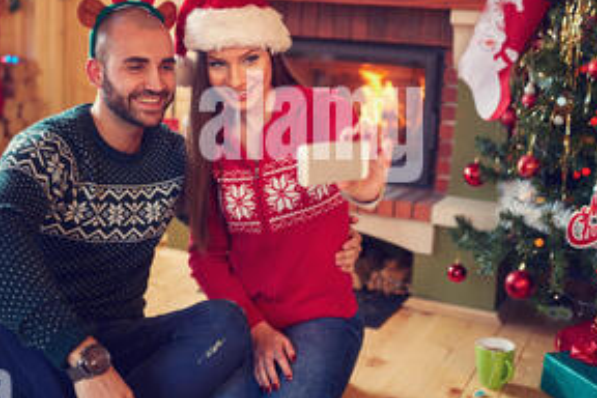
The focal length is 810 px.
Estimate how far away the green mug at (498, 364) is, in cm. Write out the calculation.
Endpoints: (495, 336), (495, 390)
Physical size ≈ 14.5 cm
Apparent size = 390 − 336 = 54 px
Distance = focal length × physical size / apparent size = 810 × 14.5 / 54 = 217.5 cm
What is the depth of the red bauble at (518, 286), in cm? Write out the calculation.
Endpoints: (518, 269), (518, 299)
Physical size ≈ 8.5 cm
Apparent size = 299 − 269 = 30 px
Distance = focal length × physical size / apparent size = 810 × 8.5 / 30 = 229.5 cm
